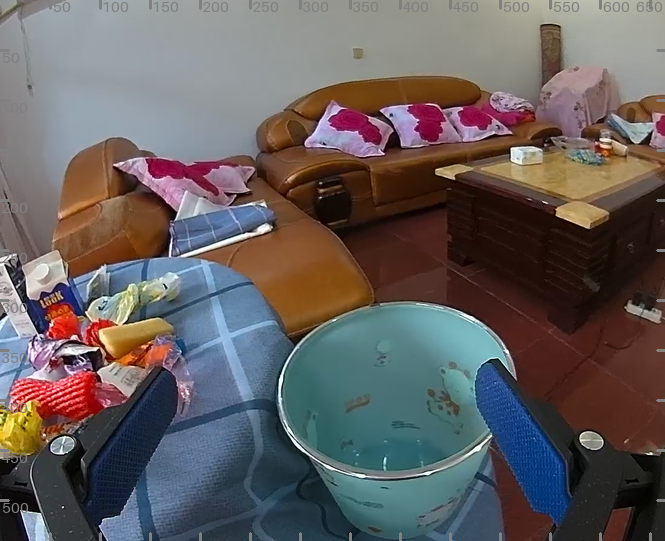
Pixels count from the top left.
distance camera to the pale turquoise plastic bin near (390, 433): 49 centimeters
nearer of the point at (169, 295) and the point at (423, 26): the point at (169, 295)
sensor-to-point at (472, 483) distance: 41 centimeters
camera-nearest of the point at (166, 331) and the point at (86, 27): the point at (166, 331)
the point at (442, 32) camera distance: 284 centimeters
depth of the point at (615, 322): 110 centimeters
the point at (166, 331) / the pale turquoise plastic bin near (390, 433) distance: 33 centimeters
